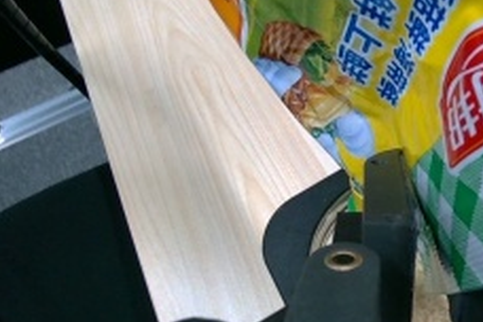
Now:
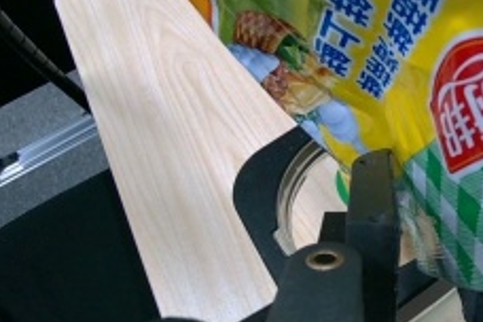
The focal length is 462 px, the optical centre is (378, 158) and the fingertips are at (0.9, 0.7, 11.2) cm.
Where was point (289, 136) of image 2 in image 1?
[321, 187]
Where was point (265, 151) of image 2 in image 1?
[297, 200]
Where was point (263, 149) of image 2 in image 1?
[295, 198]
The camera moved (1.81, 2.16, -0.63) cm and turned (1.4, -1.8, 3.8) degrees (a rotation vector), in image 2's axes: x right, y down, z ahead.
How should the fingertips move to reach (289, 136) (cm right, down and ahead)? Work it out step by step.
In image 1: (321, 187)
Lens distortion: small
With the camera's turn undone = (321, 187) rotated by (-1.4, 1.8, -3.8) degrees = (338, 201)
Parallax in y = 201 - 136 = 65 px
Pixels from centre = 201 - 158 = 43 px
Depth = (focal length * move down - pixels from centre * move ahead) / parallax = (462 * 2.16 - 43 * (-0.63)) / 65 = (997.92 - (-27.09)) / 65 = 1025.01 / 65 = 15.8 cm
Right of the camera = (x - centre x) * depth / focal length = (289 - 378) * 15.8 / 462 = -3.0 cm
Down from the camera = (y - centre y) * depth / focal length = (136 - 158) * 15.8 / 462 = -0.8 cm
From the fingertips = (right, down, depth) - fingertips = (-3.0, -0.8, 15.8) - (0.9, 0.7, 11.2) = (-3.9, -1.5, 4.6) cm
Would the fingertips close on that exact spot? no
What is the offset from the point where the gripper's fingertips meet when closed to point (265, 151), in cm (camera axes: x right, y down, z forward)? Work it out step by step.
In image 1: (297, 200)
Lens distortion: small
With the camera's turn undone = (297, 200) rotated by (-1.4, 1.8, -3.8) degrees = (315, 216)
Parallax in y = 216 - 151 = 65 px
Pixels from centre = 216 - 158 = 58 px
Depth = (focal length * move down - pixels from centre * move ahead) / parallax = (462 * 2.16 - 58 * (-0.63)) / 65 = (997.92 - (-36.54)) / 65 = 1034.46 / 65 = 15.9 cm
Right of the camera = (x - centre x) * depth / focal length = (265 - 378) * 15.9 / 462 = -3.9 cm
Down from the camera = (y - centre y) * depth / focal length = (151 - 158) * 15.9 / 462 = -0.2 cm
From the fingertips = (right, down, depth) - fingertips = (-3.9, -0.2, 15.9) - (0.9, 0.7, 11.2) = (-4.8, -0.9, 4.7) cm
Would the fingertips close on that exact spot? no
